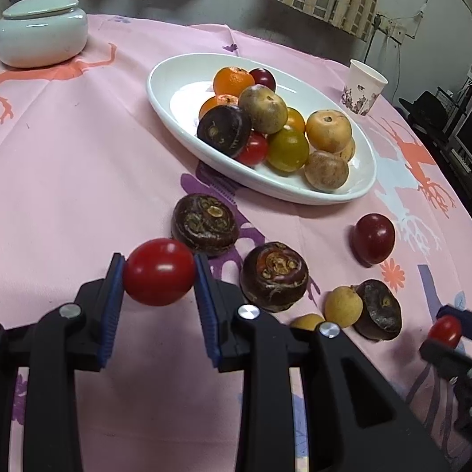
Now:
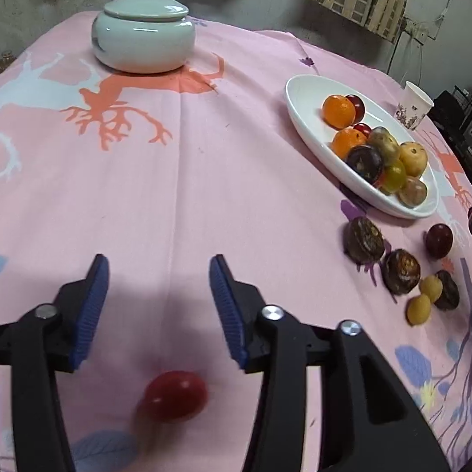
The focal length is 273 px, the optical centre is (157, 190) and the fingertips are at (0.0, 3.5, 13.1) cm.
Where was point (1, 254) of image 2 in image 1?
out of view
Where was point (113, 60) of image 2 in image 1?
[6, 57]
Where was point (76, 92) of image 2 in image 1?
out of view
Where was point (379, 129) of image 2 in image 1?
[254, 87]
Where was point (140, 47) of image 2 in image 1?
[28, 42]
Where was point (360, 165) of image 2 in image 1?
[214, 130]
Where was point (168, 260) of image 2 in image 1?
out of view
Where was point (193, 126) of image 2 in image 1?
[40, 107]
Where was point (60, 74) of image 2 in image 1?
out of view
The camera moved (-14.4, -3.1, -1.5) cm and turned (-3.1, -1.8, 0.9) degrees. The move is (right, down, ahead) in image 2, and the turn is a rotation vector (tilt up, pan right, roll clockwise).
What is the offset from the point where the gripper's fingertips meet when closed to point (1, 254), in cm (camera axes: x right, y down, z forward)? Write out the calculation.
Same point in image 1: out of view, so can't triangulate
Estimated depth ≈ 14.7 cm
Right of the camera ≈ -9.8 cm
Down from the camera ≈ 4.0 cm
Offset = (right, down, depth) - fingertips = (-9.8, 4.0, 14.7) - (0.0, 3.5, 13.1) = (-9.8, 0.5, 1.6) cm
Would closing now pinch that exact spot? no
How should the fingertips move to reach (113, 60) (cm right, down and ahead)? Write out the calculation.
Same point in image 1: (6, 57)
Lens distortion: too large to triangulate
Estimated depth ≈ 30.1 cm
Right of the camera ≈ -5.4 cm
Down from the camera ≈ -15.8 cm
Offset = (right, down, depth) - fingertips = (-5.4, -15.8, 30.1) - (0.0, 3.5, 13.1) = (-5.4, -19.3, 17.0) cm
Would closing now pinch that exact spot? no
